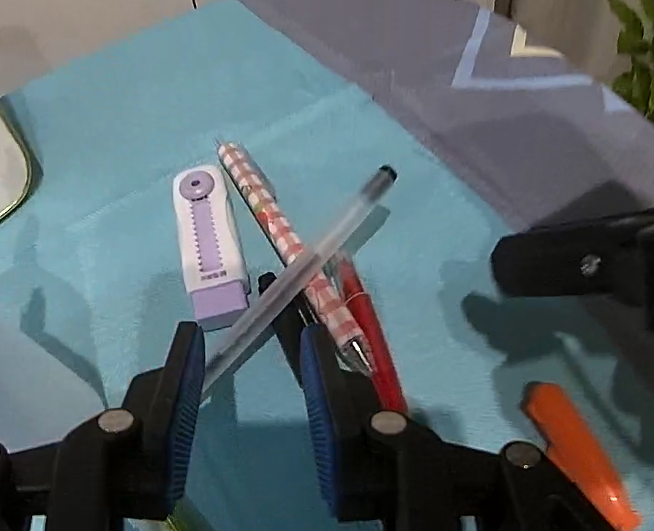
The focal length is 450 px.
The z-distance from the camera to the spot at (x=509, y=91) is 236 mm.
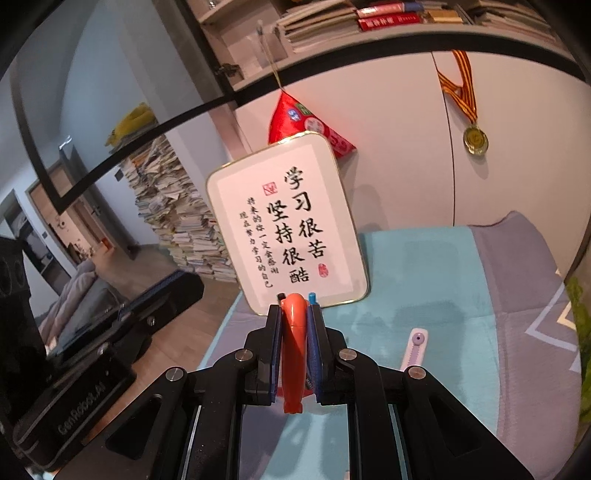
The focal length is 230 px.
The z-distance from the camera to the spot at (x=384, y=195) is 536 mm.
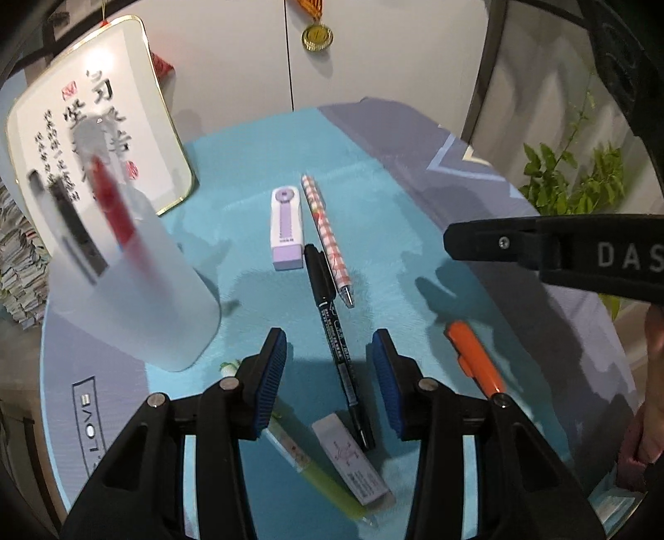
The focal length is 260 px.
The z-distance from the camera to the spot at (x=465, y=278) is 172 mm.
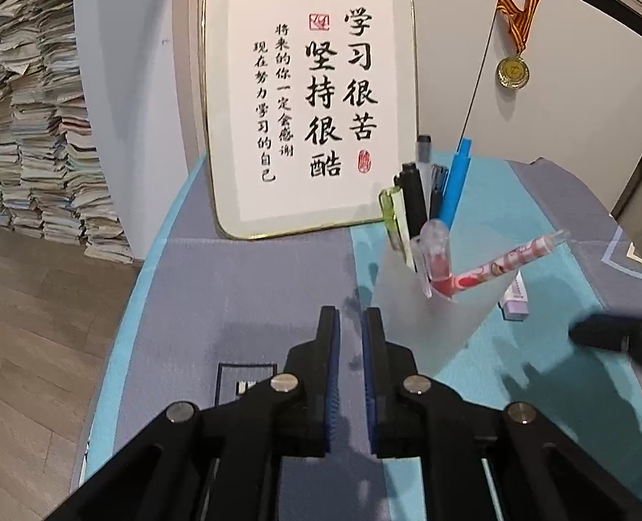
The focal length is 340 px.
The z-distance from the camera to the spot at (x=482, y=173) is 399 mm.
